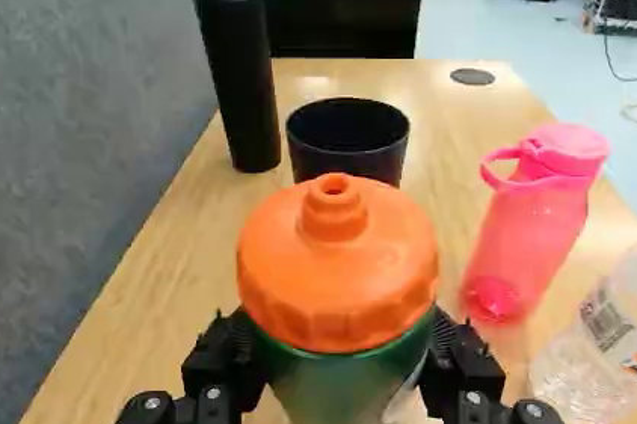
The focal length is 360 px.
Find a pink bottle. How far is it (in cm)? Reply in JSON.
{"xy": [535, 216], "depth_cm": 25.1}
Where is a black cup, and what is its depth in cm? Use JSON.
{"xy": [353, 136], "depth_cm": 29.9}
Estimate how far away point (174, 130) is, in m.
0.547
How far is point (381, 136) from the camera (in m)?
0.288
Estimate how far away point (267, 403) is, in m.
0.282
